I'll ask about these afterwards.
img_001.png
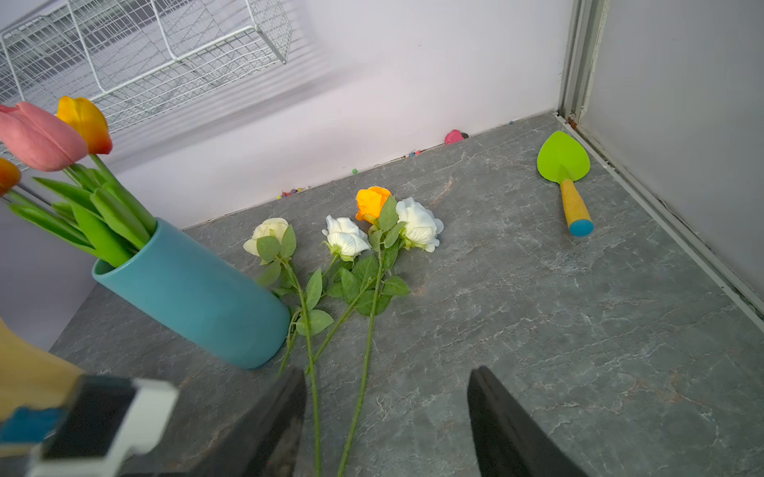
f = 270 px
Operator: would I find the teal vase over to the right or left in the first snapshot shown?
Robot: Left.
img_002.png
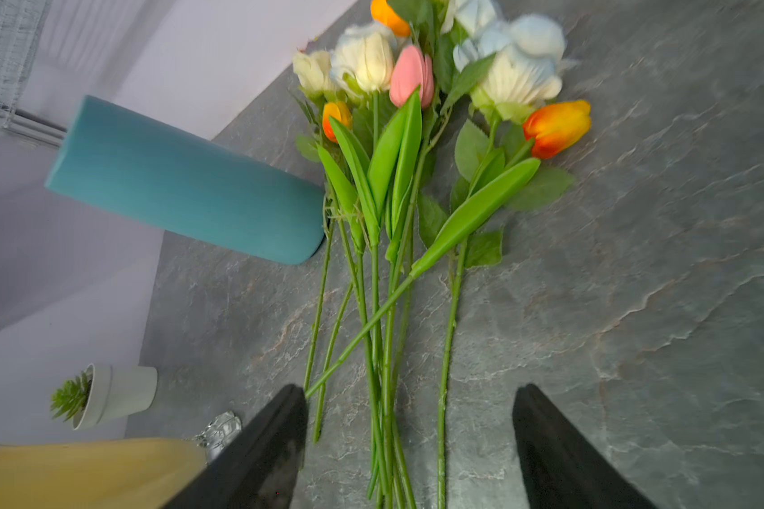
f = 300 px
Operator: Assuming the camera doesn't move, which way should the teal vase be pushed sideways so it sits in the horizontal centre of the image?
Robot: Right.
